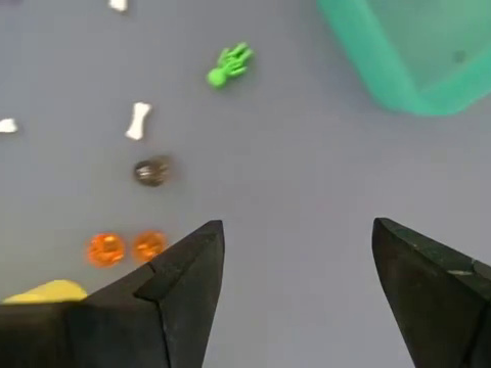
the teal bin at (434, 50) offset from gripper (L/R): Right 11.2 cm.
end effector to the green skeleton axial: 13.9 cm.
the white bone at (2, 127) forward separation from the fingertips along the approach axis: 12.5 cm.
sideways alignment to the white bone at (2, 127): Left 18.8 cm.
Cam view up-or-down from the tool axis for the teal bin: Up.
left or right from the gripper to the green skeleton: Left.
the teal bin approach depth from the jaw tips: 16.2 cm.
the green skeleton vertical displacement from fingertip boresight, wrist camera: Up 5.1 cm.
